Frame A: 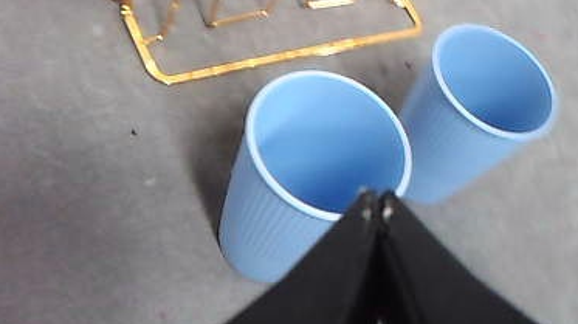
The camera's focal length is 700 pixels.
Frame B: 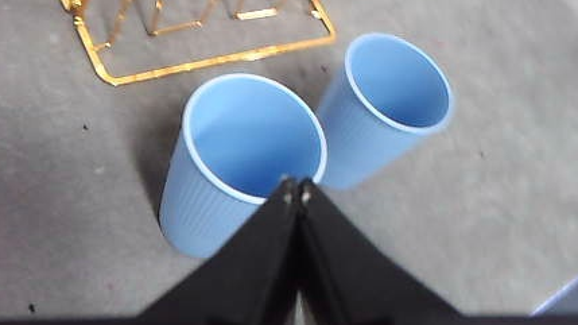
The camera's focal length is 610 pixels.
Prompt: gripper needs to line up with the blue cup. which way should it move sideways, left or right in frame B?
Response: Right

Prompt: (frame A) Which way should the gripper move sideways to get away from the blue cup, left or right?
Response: Left

